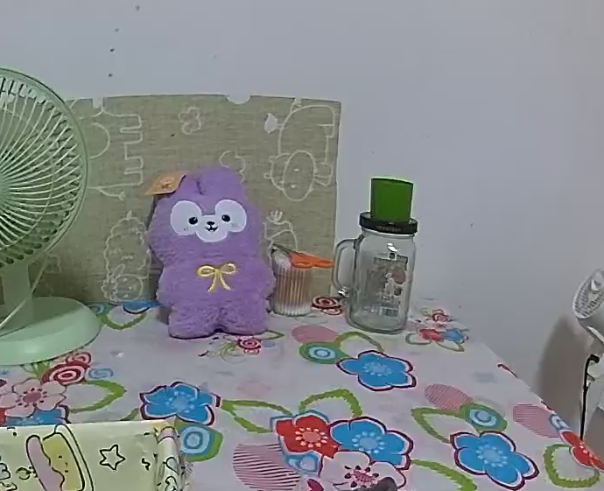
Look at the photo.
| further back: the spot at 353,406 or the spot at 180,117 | The spot at 180,117. |
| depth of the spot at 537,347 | 92.3 cm. |
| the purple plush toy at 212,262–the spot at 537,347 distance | 63.8 cm. |
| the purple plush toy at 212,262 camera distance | 61.5 cm. |
